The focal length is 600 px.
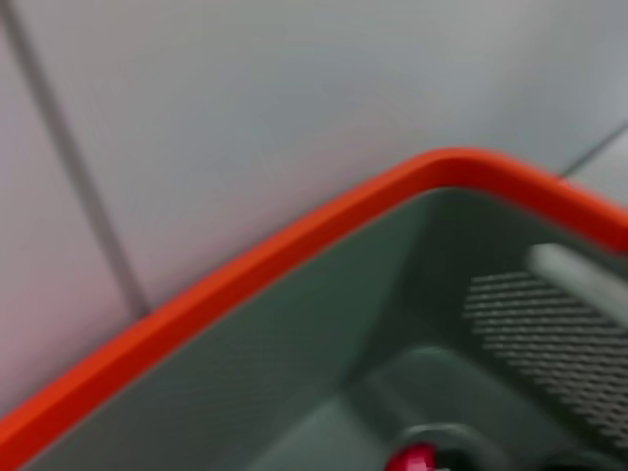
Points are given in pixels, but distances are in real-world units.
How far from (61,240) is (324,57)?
0.495ft

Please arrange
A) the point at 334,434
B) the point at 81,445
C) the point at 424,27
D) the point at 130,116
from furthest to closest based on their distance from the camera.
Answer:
the point at 334,434 > the point at 424,27 > the point at 81,445 > the point at 130,116

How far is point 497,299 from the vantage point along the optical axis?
16.02 inches

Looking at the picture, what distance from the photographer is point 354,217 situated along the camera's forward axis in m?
0.33

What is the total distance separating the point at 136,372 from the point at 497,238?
229mm

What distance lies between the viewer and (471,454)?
0.42 meters

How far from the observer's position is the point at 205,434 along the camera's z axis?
360 mm

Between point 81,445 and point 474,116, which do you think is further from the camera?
point 474,116

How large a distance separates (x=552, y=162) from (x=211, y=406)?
412mm

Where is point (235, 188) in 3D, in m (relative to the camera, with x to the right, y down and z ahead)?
(-0.037, -0.026, 0.310)

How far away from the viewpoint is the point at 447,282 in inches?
16.68

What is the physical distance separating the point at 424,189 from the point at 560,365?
15.5 centimetres

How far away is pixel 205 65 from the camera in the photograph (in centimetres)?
25.4

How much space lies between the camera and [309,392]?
0.42 m

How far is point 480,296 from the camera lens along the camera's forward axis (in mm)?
417

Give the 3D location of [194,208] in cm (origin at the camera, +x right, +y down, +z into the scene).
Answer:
(-5.6, -1.5, 29.9)

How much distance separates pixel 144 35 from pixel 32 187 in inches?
2.87

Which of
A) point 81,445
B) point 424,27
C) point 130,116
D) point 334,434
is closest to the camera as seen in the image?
point 130,116

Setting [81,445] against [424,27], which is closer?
[81,445]

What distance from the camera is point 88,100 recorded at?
0.23m

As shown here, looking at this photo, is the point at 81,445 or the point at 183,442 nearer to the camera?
the point at 81,445

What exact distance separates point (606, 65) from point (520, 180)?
0.27 meters

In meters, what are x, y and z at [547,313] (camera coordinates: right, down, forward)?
(0.152, 0.048, 0.384)
